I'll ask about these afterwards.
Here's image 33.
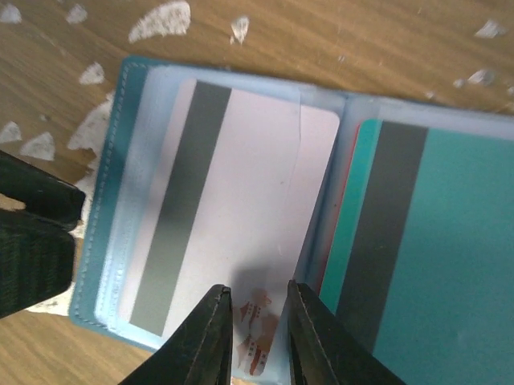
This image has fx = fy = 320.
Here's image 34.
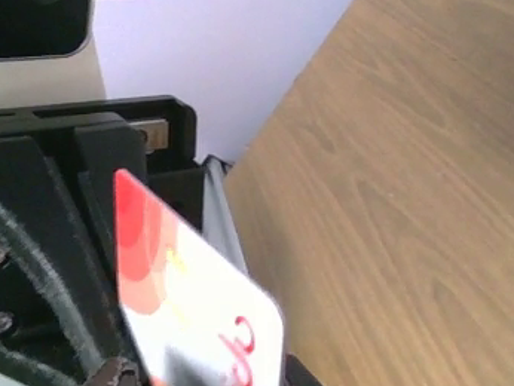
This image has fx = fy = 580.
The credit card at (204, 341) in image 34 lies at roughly 81 mm from the camera.
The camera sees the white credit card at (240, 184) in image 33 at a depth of 100 mm.
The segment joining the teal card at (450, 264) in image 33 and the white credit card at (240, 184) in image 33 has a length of 64 mm.
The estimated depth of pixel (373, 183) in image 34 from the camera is 432 mm.
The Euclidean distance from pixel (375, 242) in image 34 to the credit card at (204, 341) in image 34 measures 332 mm.
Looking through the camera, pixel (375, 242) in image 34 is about 402 mm away.
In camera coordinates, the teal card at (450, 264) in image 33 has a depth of 85 mm.
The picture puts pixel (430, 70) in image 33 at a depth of 101 mm.
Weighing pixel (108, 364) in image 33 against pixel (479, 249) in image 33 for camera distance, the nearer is pixel (479, 249) in image 33.
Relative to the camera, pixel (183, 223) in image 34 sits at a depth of 82 mm.
